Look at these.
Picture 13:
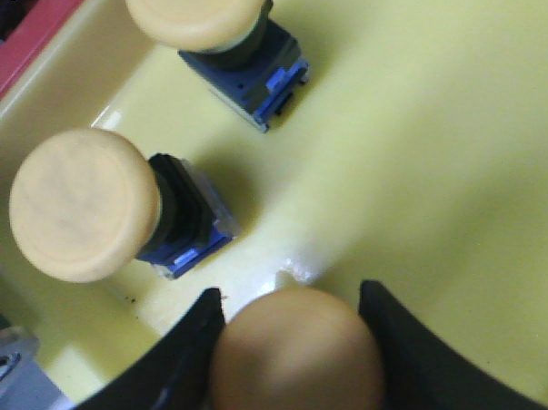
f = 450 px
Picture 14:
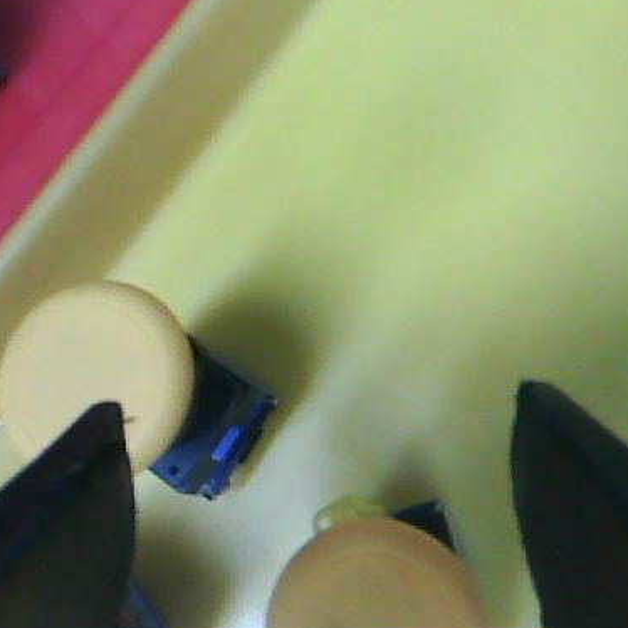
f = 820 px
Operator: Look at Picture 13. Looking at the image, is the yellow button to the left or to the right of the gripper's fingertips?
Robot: Left.
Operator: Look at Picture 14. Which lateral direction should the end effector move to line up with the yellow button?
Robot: Left.
